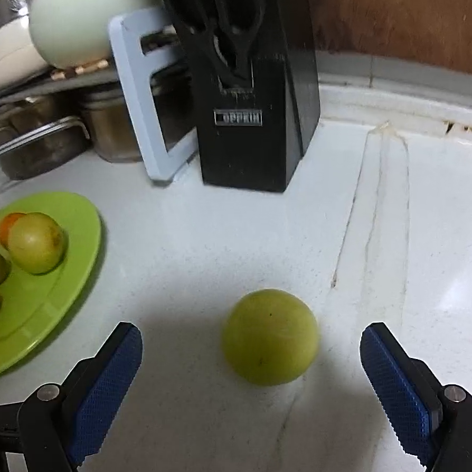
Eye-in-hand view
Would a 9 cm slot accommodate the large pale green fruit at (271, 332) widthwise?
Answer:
Yes
